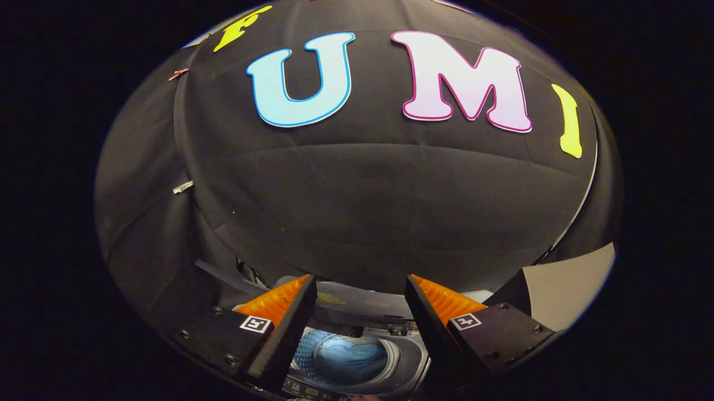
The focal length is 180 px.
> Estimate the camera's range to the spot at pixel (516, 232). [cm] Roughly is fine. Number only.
47
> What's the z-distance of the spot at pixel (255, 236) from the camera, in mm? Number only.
741
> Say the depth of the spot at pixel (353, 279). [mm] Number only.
778
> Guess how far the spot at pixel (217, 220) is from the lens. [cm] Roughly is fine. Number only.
68
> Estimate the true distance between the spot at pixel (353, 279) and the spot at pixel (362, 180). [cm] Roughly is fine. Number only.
55
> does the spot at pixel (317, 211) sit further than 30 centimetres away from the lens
Yep.
